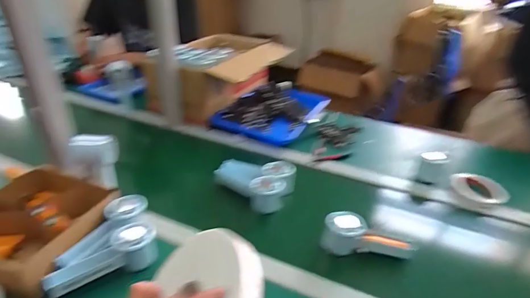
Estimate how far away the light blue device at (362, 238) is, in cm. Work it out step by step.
Edge pixels: (320, 241), (416, 246)
Real size ≈ 17.5 cm
Size in pixels = √((416 − 320)² + (246 − 241)²) = 96 px
Focal length ≈ 330 px
Depth = focal length × real size / size in pixels = 330 × 17.5 / 96 = 60.2 cm
